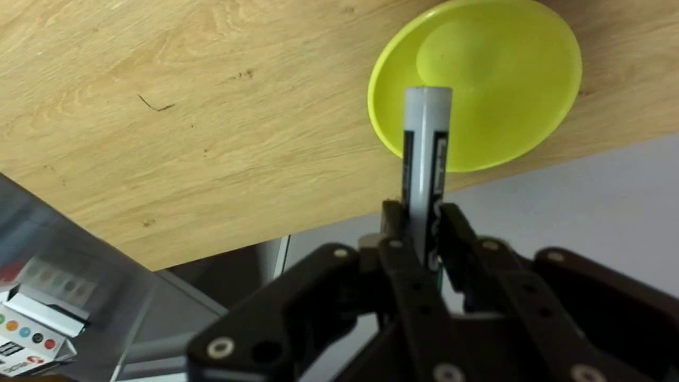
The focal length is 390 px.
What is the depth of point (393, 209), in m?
0.16
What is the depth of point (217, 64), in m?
0.41
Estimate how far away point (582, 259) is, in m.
0.12
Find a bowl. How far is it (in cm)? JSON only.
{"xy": [491, 48], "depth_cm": 35.8}
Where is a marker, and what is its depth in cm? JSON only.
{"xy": [427, 100], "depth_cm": 14.6}
